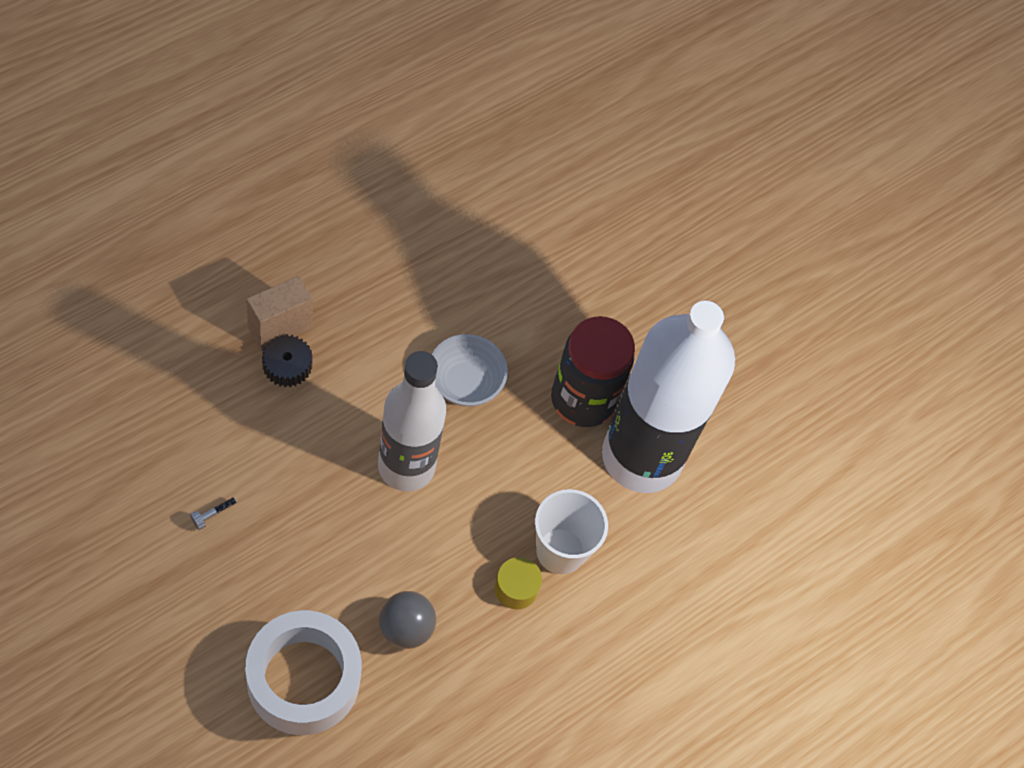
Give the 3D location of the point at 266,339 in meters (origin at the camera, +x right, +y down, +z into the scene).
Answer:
(-0.258, -0.047, 1.758)

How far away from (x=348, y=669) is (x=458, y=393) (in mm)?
337

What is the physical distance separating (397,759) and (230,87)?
797 mm

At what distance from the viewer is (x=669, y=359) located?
1.533 metres

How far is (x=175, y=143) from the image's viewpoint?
1.877 m

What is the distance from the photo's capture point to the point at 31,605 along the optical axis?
162.7 centimetres

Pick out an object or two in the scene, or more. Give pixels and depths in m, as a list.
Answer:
- cylinder (518,583): 1.662 m
- bolt (210,513): 1.676 m

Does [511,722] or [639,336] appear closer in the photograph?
[511,722]

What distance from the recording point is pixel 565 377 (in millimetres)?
1710

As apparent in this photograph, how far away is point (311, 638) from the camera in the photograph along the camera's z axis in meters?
1.630

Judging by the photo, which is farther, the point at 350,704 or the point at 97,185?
the point at 97,185

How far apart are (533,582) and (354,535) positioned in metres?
0.189

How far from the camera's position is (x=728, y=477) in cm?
177.4

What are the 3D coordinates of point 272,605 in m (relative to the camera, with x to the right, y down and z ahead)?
(-0.237, 0.219, 1.655)

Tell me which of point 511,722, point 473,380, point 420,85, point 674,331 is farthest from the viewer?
point 420,85

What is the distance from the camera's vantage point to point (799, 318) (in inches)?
73.63

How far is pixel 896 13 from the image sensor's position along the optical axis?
208.0 centimetres

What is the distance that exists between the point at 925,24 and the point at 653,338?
2.505 ft
